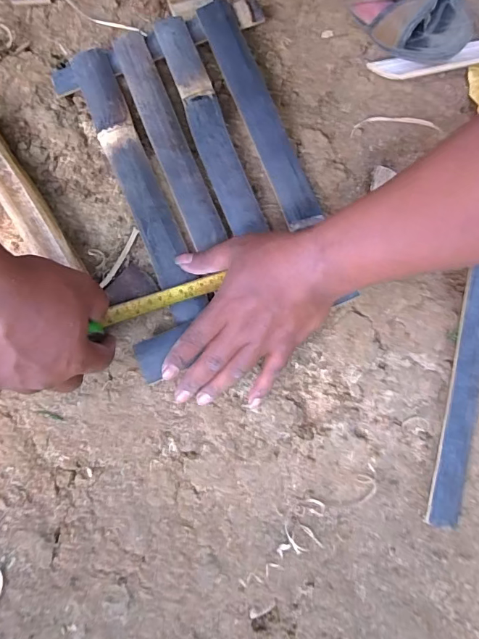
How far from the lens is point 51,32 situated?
0.434m

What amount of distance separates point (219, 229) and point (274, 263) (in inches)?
3.61

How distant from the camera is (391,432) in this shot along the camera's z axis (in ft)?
1.330

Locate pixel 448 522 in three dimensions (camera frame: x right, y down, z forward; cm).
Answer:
(17.7, 17.0, 38.8)

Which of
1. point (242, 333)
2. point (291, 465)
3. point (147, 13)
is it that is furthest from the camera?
point (147, 13)

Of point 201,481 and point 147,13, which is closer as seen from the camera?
point 201,481

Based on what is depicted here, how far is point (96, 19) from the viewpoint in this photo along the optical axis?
442 millimetres

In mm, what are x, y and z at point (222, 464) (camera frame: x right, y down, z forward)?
(-16, 127, 395)

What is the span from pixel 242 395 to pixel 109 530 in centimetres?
16.3

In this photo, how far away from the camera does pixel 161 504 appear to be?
39.3cm

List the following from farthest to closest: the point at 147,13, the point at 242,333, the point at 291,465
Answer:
the point at 147,13
the point at 291,465
the point at 242,333

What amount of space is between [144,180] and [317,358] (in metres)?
0.241

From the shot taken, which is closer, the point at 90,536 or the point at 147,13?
the point at 90,536

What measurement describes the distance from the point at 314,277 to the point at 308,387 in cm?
12.0

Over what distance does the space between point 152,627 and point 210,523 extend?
3.69 inches

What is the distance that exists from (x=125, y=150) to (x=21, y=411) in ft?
0.877

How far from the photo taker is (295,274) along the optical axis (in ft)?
1.103

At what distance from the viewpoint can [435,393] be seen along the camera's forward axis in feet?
1.331

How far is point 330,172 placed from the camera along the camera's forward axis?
42.8 cm

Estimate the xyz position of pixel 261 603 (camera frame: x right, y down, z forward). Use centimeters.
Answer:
(1.8, 23.8, 38.9)

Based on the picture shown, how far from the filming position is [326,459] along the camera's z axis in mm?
400

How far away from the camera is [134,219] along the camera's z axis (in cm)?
40.1

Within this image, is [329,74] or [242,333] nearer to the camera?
[242,333]
